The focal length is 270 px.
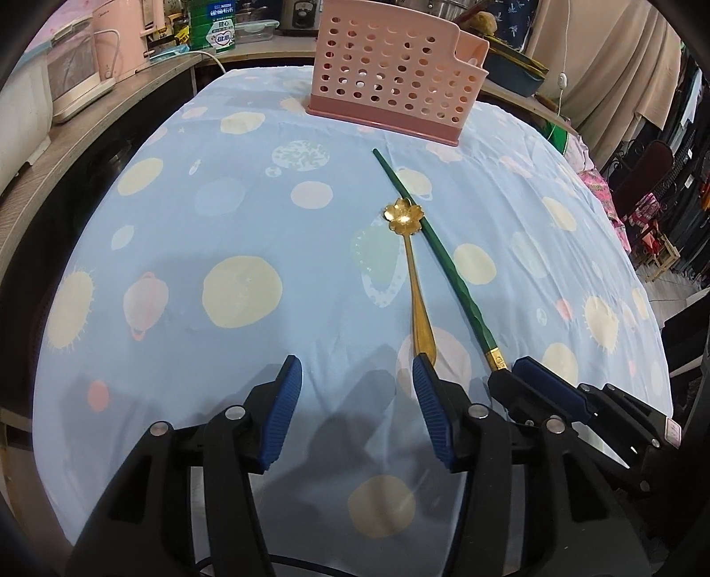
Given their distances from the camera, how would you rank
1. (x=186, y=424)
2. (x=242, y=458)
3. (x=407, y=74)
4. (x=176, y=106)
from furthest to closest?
(x=176, y=106) → (x=407, y=74) → (x=186, y=424) → (x=242, y=458)

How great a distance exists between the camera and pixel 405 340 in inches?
5.71

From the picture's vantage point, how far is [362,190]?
20.0 centimetres

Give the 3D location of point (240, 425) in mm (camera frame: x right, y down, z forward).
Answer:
(-35, 41, 70)

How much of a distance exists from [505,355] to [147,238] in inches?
9.93

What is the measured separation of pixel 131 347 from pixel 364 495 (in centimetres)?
14.6

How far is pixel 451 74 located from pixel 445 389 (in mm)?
286

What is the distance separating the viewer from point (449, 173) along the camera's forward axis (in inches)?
9.22

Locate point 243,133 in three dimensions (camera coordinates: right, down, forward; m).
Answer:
(-0.110, -0.151, 0.220)

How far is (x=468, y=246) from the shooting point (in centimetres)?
18.9

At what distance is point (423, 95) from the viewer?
229mm

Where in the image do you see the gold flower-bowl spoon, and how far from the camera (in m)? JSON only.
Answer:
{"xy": [410, 275], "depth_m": 0.167}

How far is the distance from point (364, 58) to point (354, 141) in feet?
0.318

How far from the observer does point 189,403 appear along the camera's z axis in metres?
0.108

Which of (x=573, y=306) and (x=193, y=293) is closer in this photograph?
(x=193, y=293)

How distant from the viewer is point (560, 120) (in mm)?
562

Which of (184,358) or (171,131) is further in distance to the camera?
(171,131)

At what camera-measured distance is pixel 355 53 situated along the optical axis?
0.646 ft
